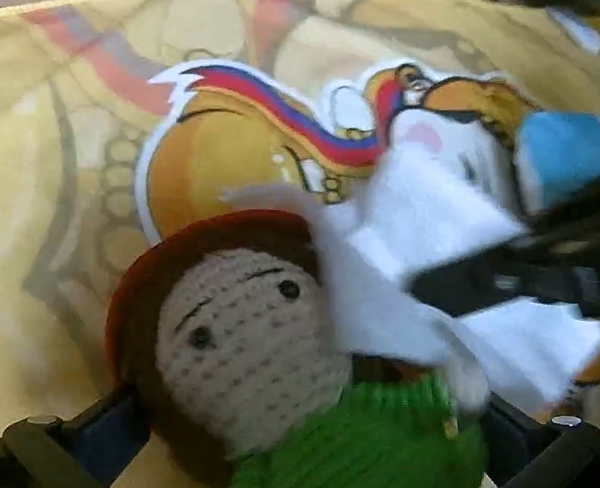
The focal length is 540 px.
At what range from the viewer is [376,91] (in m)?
0.274

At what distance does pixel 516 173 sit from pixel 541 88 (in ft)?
0.307

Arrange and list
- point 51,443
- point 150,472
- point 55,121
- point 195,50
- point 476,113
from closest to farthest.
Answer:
1. point 51,443
2. point 150,472
3. point 55,121
4. point 195,50
5. point 476,113

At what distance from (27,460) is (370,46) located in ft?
0.893

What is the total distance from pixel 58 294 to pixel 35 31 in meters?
0.141

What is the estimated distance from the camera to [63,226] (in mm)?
192

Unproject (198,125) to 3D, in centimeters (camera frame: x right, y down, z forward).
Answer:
(-4.4, -5.1, 23.1)

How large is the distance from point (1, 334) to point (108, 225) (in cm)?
5.8

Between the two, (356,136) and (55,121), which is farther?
(356,136)

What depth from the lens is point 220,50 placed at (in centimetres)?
25.8

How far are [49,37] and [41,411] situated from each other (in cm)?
17.5

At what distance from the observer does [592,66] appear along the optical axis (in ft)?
1.209

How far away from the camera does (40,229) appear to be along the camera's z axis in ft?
0.618

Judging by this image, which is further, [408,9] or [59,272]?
[408,9]

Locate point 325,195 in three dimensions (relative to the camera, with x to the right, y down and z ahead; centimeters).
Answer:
(1.1, -2.0, 23.1)

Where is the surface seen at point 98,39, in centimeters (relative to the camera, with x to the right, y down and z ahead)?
(-9.8, -9.9, 24.1)

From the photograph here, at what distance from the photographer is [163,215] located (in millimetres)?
206

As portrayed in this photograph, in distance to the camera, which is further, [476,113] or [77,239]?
[476,113]

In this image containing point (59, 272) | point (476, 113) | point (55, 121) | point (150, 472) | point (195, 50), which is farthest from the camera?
point (476, 113)

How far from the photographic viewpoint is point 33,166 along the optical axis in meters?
0.200

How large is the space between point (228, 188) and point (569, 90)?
10.24 inches

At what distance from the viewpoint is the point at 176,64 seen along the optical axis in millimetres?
245

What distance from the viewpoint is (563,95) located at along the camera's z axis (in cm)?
33.1
